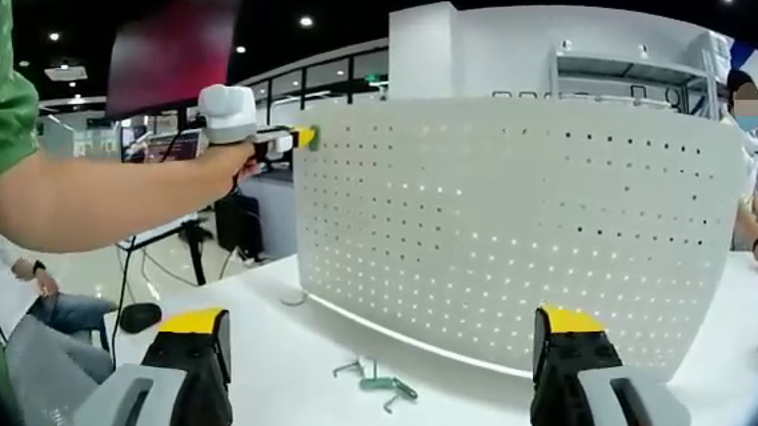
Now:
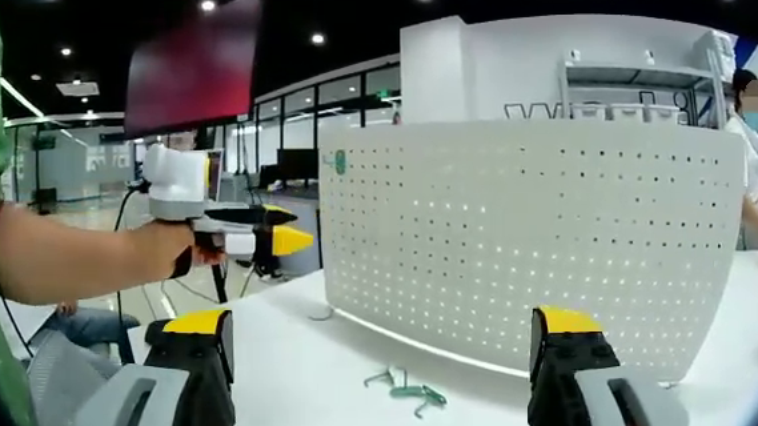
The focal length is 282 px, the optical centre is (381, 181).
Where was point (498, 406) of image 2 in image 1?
[472, 401]
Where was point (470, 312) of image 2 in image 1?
[445, 301]
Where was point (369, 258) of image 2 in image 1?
[342, 242]
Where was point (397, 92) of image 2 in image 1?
[385, 76]
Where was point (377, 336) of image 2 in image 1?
[351, 323]
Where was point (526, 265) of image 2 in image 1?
[505, 253]
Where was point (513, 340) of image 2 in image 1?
[490, 333]
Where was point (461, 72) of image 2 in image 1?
[450, 58]
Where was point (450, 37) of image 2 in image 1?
[440, 23]
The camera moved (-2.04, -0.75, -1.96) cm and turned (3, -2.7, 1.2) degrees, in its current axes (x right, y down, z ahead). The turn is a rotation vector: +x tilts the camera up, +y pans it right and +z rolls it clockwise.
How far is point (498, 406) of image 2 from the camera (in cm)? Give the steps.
Same point in image 1: (472, 401)
Lens distortion: too large to triangulate
Depth by eye ~ 26.2 cm
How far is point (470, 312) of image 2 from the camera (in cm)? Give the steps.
Same point in image 1: (445, 301)
Lens distortion: too large to triangulate
Depth by eye ~ 36.8 cm
